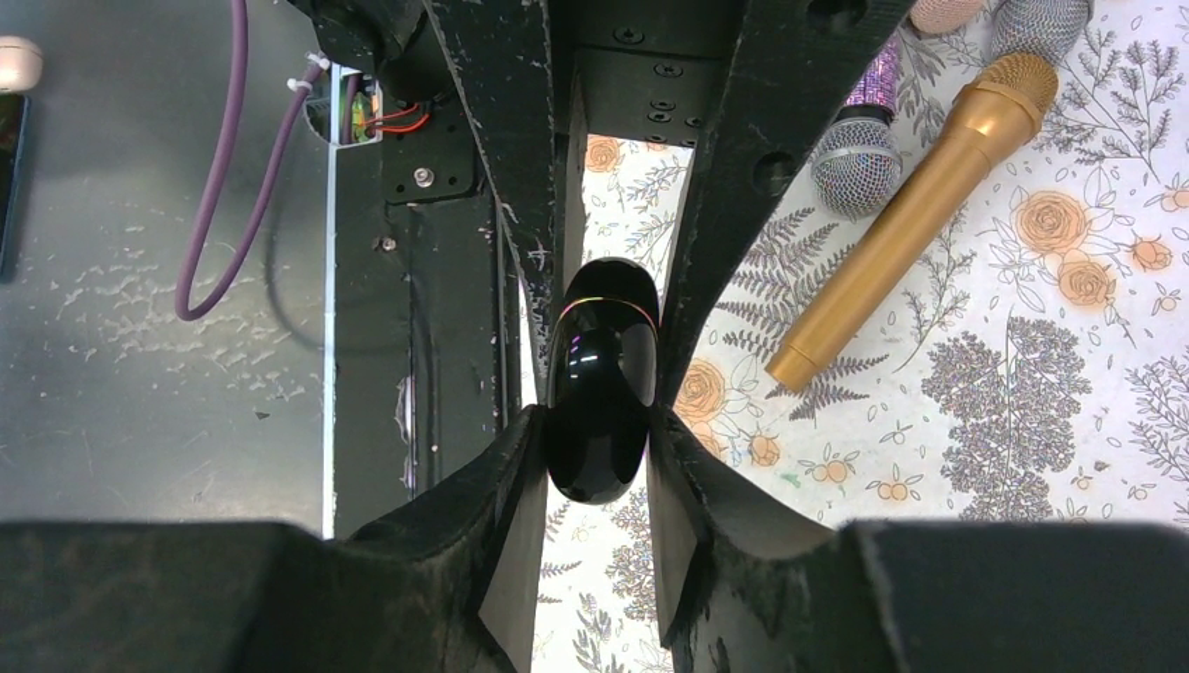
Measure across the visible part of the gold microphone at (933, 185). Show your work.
Physical size ≈ 23.0 cm
Edges: (767, 369), (1045, 61)
Size in the image = √((1045 - 767)² + (369 - 61)²) = 415 px
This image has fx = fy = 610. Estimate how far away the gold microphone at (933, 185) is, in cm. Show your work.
Depth = focal length · physical size / size in the image = 610 · 23.0 / 415 = 33.8 cm
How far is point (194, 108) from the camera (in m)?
0.488
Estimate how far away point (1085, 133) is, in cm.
36.6
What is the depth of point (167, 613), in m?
0.031
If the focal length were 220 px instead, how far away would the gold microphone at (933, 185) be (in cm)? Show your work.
Depth = focal length · physical size / size in the image = 220 · 23.0 / 415 = 12.2 cm
